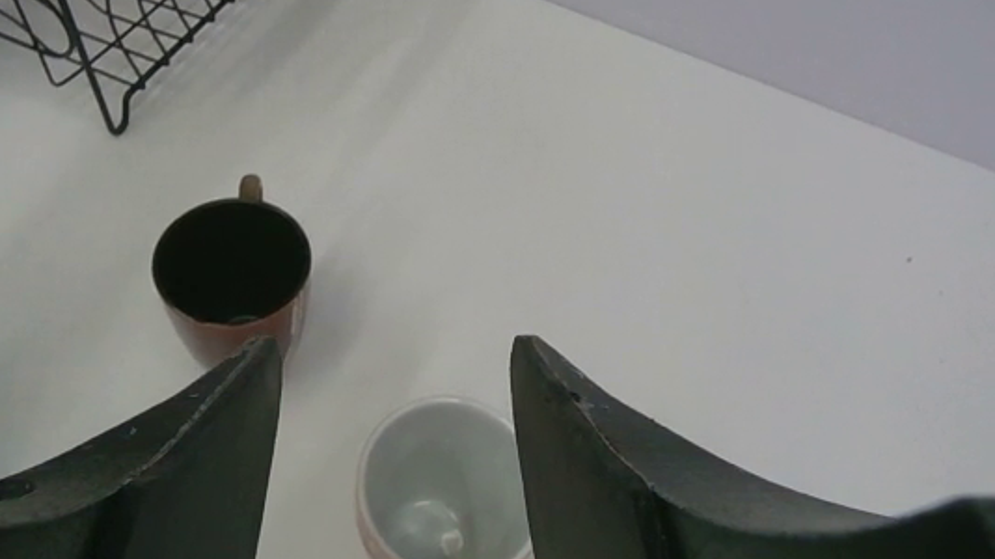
Q1. Would 100 mm of travel straight ahead put the fingertips short of the salmon mug @ (440,500)?
A1. No.

Q2. left or right: which way does the salmon mug @ (440,500) go to reach the dark brown mug @ (233,258)?
A2. Left.

Q3. Regarding the picture, is the salmon mug @ (440,500) down or up from the dark brown mug @ (233,258)?
A3. Down.

Q4. Would 180 mm of travel straight ahead put the fingertips short of the dark brown mug @ (233,258)?
A4. No.

